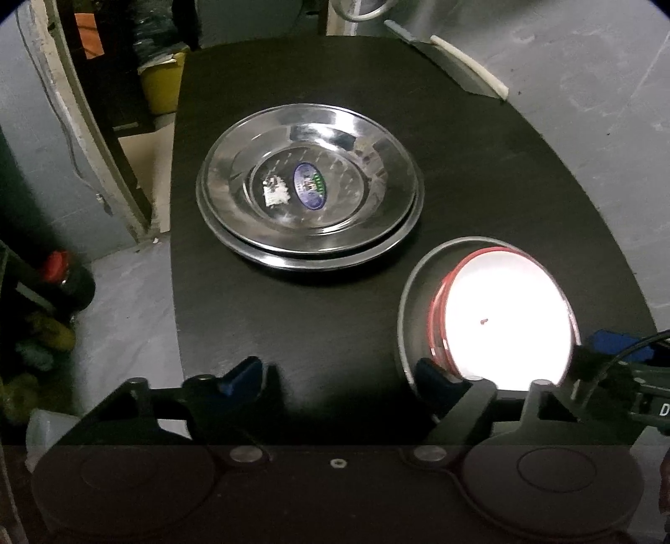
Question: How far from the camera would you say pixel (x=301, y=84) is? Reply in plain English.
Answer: I'd say 31.9 centimetres.

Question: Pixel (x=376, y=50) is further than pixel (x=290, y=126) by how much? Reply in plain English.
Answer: by 15.2 centimetres

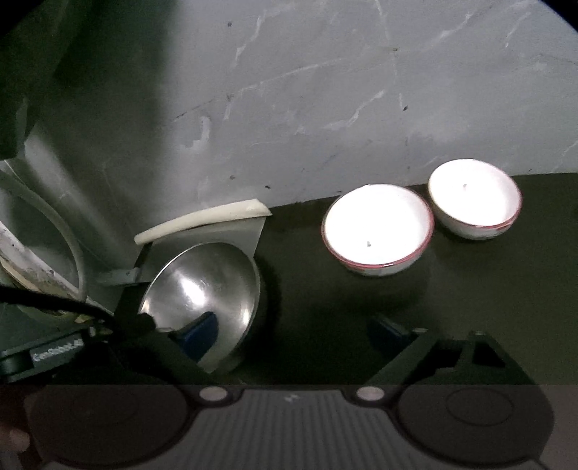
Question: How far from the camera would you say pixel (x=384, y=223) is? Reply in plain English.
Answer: I'd say 18.6 centimetres.

